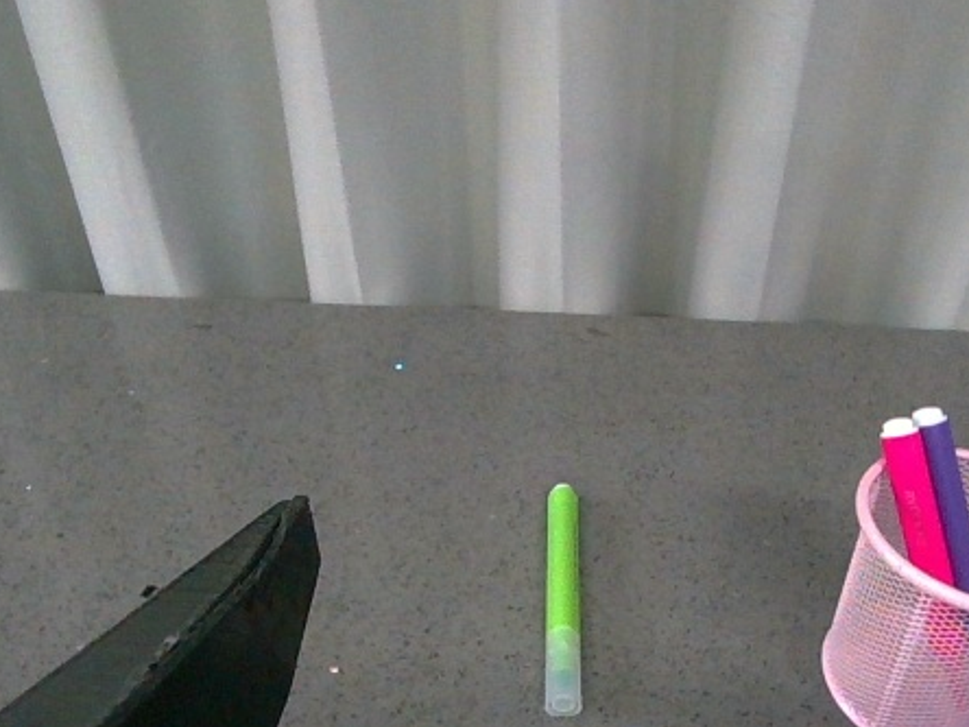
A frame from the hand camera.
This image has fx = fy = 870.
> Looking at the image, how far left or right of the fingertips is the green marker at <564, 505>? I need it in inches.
Maybe 0.7 inches left.
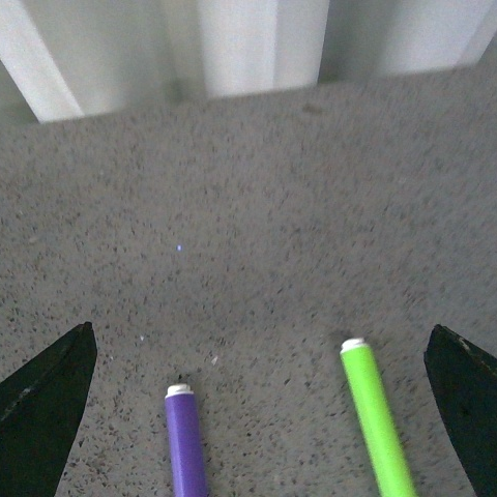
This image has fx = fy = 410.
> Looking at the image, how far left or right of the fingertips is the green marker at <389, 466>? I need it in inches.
Maybe 2.8 inches right.
